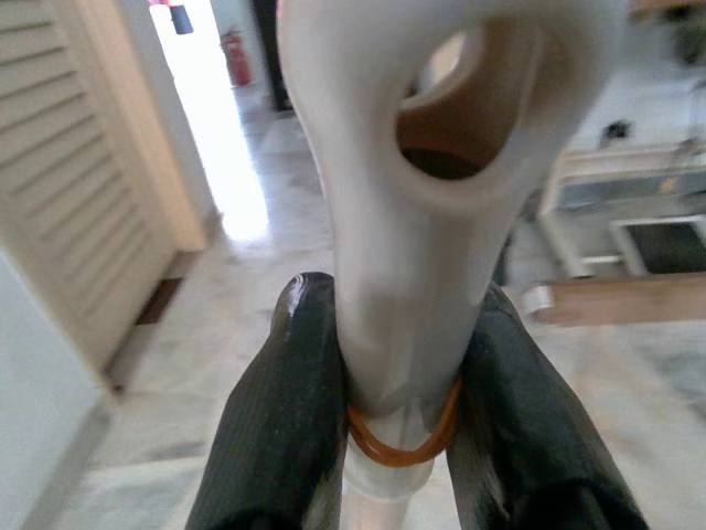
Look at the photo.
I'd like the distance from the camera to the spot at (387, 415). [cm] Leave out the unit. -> 7.2
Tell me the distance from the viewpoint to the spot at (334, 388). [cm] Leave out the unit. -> 6.5
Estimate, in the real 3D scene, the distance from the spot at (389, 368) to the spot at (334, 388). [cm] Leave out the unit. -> 0.8
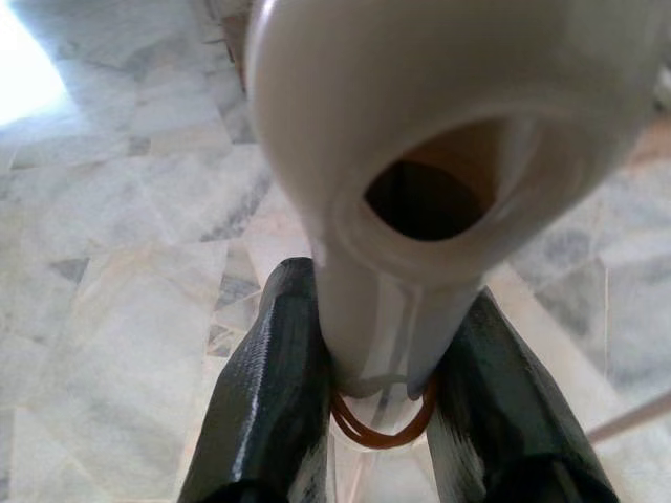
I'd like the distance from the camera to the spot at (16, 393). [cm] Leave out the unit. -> 83.5
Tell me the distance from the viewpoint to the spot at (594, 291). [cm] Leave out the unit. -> 90.7
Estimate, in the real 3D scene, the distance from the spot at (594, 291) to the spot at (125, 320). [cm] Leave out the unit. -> 100.4
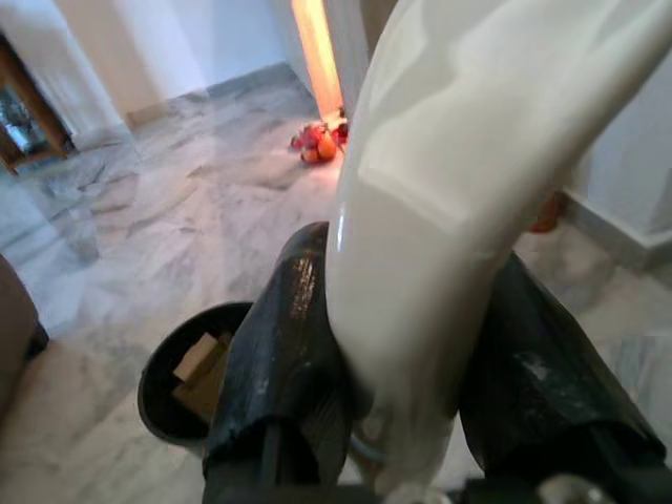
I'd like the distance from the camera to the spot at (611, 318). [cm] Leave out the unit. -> 93.4
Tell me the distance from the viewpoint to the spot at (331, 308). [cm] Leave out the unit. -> 6.3
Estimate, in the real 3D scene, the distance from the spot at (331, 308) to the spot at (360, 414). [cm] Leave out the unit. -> 1.9
